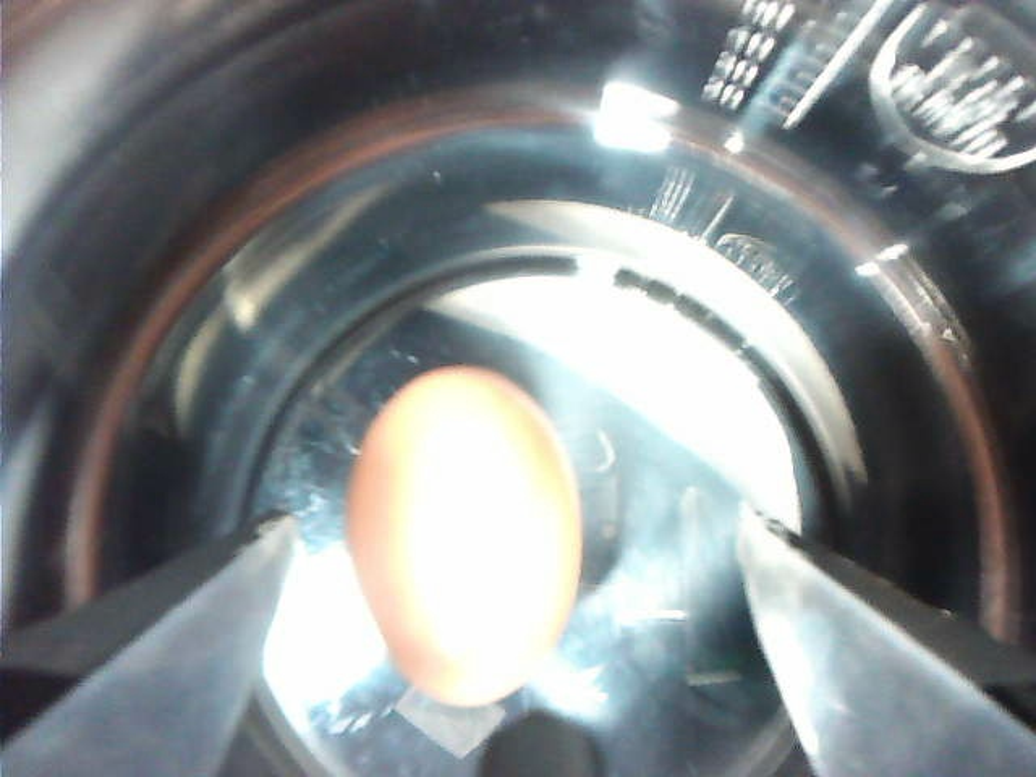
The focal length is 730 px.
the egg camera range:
11.2 cm
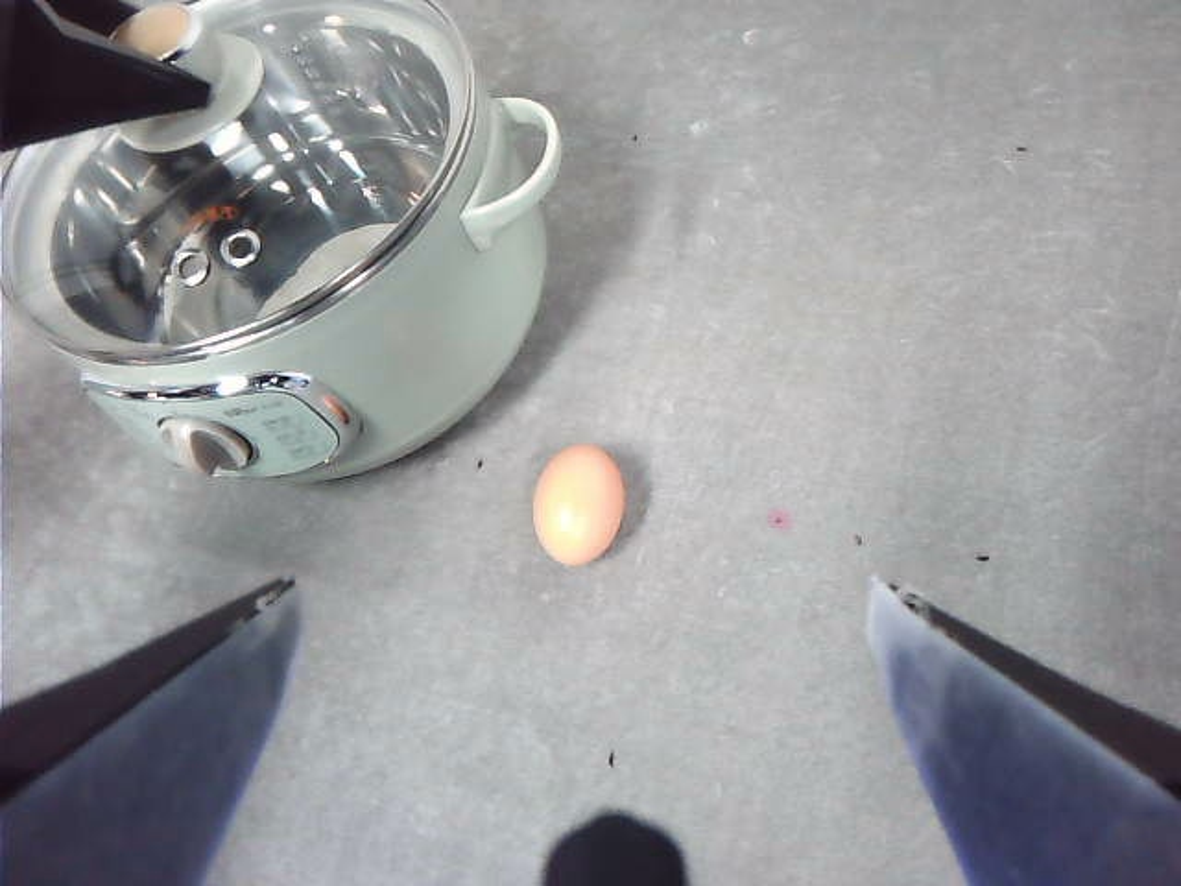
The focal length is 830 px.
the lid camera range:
44.8 cm
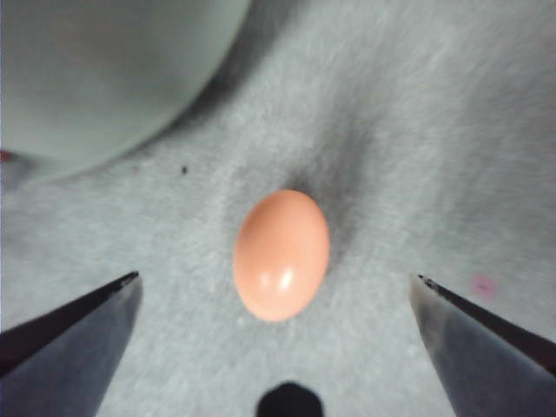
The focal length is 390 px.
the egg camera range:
16.7 cm
